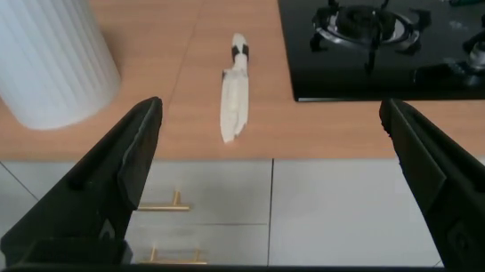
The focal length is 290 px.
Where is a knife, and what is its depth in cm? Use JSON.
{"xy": [236, 75], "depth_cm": 47.8}
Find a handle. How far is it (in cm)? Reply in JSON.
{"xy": [176, 206], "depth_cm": 47.7}
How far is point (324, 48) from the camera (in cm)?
55.3
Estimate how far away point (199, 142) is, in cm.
39.5
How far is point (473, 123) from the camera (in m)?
0.418
